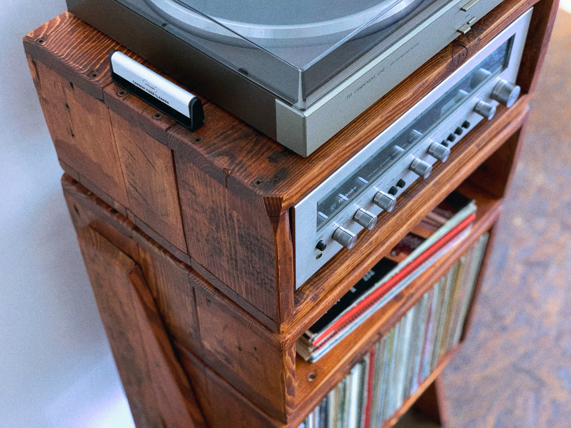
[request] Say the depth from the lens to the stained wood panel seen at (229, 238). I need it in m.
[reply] 1.088
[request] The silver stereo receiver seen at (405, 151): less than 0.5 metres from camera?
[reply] no
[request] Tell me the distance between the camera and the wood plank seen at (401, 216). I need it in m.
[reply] 1.242
